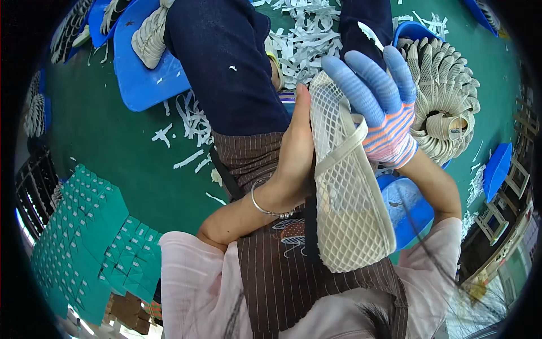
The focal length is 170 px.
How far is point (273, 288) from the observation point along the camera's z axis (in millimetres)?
160

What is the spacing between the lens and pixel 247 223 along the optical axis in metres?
0.23

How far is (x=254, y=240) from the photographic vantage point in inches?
8.85

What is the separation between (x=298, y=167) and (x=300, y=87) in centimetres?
8.4

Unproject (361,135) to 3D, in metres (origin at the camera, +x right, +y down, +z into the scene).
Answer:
(0.062, -0.030, 0.121)

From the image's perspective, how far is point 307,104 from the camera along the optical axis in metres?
0.16

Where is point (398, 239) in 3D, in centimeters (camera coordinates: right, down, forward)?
(96.4, 53.1, 110.7)

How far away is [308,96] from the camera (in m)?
0.16

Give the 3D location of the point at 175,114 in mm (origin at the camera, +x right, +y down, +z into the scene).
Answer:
(-481, -272, 647)

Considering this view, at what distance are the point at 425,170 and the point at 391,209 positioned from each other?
35.81 inches

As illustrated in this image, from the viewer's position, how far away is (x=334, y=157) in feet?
0.43

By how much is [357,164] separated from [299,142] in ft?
0.18

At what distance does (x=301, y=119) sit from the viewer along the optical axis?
6.10 inches

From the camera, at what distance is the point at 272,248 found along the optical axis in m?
0.21

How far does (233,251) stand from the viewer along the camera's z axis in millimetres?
213
